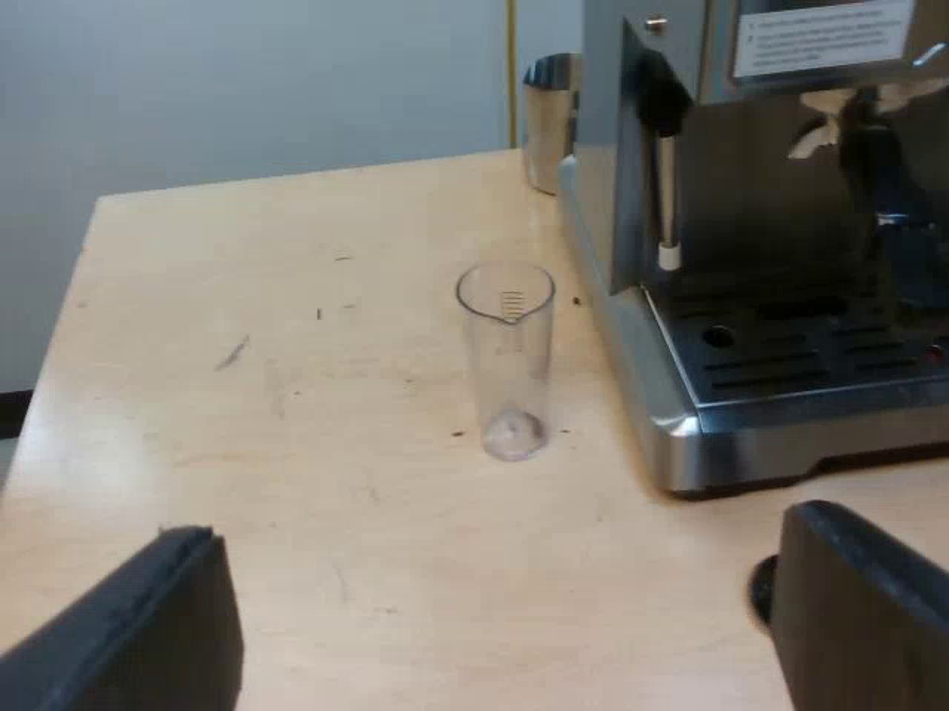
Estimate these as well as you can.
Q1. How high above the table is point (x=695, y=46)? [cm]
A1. 24.2

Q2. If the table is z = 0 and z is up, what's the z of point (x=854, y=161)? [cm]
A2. 19.2

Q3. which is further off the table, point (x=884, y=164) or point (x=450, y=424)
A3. point (x=884, y=164)

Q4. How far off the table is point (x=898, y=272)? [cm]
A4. 19.0

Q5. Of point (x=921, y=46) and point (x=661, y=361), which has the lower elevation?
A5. point (x=661, y=361)

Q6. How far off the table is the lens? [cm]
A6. 39.0

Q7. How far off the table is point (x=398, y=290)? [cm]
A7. 0.0

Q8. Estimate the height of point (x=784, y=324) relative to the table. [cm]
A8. 5.5

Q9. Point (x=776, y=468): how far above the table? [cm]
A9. 2.4

